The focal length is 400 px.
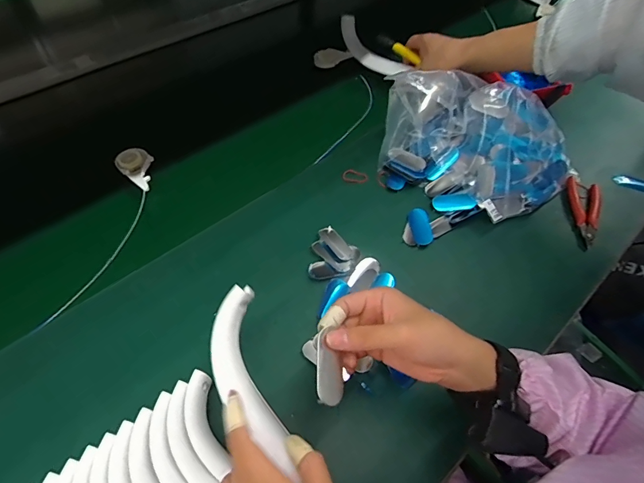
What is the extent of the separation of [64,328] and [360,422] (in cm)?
35.0

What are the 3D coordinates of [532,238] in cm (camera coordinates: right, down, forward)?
(29.2, -0.4, 55.1)

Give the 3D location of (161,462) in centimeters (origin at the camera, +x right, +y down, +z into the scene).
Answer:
(-13.4, 18.5, 33.3)

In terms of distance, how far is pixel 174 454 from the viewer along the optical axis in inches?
13.28

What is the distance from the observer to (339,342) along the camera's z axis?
0.311 meters

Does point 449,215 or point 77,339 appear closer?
point 77,339

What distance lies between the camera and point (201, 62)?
1.018 metres

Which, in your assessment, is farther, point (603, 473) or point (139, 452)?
point (139, 452)

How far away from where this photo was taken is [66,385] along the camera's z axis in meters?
0.431

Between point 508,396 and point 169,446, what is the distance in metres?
0.286

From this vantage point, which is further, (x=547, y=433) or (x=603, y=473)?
(x=547, y=433)

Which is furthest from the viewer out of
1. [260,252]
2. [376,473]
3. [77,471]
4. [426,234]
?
[260,252]

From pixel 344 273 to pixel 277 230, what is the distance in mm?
139

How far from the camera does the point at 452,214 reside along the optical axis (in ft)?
1.835

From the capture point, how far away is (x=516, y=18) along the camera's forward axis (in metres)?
0.977

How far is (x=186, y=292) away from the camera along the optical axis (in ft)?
1.766

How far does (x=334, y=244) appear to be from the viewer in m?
0.512

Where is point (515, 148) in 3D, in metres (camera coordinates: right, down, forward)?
(0.272, -0.131, 0.561)

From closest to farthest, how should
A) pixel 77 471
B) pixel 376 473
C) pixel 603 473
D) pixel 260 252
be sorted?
1. pixel 603 473
2. pixel 77 471
3. pixel 376 473
4. pixel 260 252

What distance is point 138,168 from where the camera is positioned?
1.858 feet

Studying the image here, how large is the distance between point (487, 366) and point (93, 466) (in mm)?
336

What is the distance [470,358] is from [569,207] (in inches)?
15.16

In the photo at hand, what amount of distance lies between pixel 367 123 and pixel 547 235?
0.332 metres
